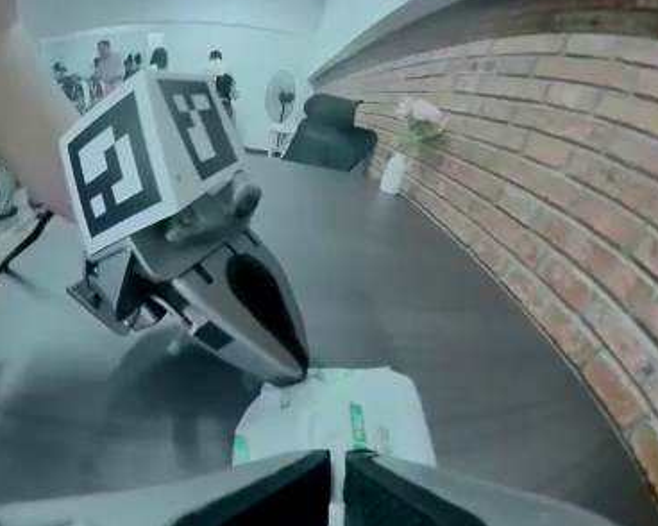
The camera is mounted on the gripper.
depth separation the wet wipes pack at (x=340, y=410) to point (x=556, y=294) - 22.5cm
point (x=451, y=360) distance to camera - 27.2cm
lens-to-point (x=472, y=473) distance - 16.0cm
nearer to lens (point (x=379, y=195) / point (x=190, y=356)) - point (x=190, y=356)
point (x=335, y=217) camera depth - 56.7cm
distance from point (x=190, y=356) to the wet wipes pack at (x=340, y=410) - 14.2cm
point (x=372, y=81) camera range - 147.7cm
